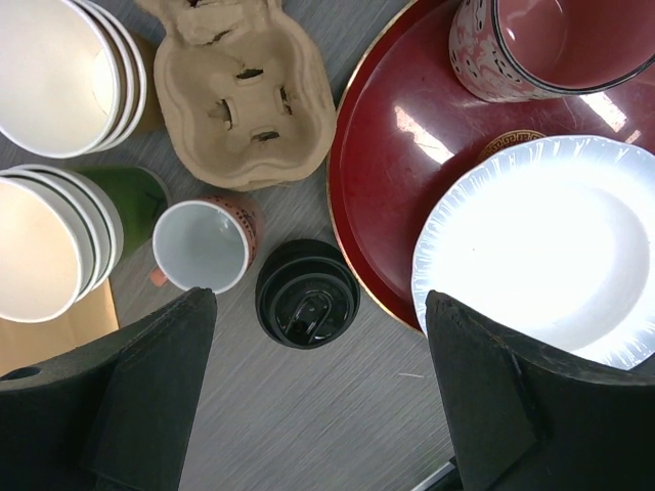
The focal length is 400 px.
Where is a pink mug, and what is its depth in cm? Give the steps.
Position in the image: (206, 237)
Edge pixels: (152, 239), (258, 245)
Size in the image = √((258 - 152)² + (245 - 239)²) = 106 px
True size ≈ 7.2 cm
Depth = focal length · true size / size in the image = 400 · 7.2 / 106 = 27.2 cm
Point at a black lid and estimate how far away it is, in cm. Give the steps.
Position in the image: (308, 288)
Edge pixels: (308, 239), (308, 348)
Size in the image = 348 - 239 = 109 px
True size ≈ 9.1 cm
Depth = focal length · true size / size in the image = 400 · 9.1 / 109 = 33.4 cm
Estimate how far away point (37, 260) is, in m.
0.229
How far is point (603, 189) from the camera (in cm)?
28.8
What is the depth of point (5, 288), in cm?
23.5
